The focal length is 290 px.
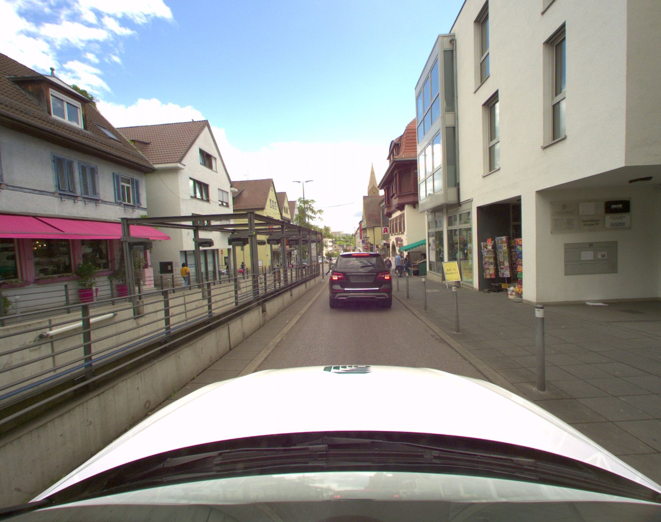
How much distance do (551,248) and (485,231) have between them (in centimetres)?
327

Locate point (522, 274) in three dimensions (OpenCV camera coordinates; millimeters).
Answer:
(5357, 382, 7761)

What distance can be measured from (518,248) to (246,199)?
3921 cm

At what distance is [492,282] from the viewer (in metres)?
10.1

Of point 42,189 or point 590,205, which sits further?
point 42,189

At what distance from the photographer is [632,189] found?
6.89m

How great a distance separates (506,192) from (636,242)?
10.7 feet

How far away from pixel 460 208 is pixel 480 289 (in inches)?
136

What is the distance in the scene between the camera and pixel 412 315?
742cm

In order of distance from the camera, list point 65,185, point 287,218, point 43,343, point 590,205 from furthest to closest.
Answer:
1. point 287,218
2. point 65,185
3. point 590,205
4. point 43,343

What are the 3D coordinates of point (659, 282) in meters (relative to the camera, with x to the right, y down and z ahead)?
(8.35, 0.53, 6.93)

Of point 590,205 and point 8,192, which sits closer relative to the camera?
point 590,205

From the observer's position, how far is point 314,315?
25.6 ft

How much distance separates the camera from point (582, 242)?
7.03 meters

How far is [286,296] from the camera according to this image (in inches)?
354

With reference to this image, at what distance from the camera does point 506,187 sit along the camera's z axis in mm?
8275

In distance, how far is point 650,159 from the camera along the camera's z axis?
471cm

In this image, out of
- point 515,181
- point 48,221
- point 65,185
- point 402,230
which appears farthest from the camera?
point 402,230

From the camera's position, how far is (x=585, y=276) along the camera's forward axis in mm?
7096

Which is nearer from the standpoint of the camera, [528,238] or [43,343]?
[43,343]

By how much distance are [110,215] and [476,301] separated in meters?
17.2

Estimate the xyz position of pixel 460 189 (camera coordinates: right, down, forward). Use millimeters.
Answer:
(5397, -2918, 11634)

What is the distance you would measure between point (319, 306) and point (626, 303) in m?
8.07
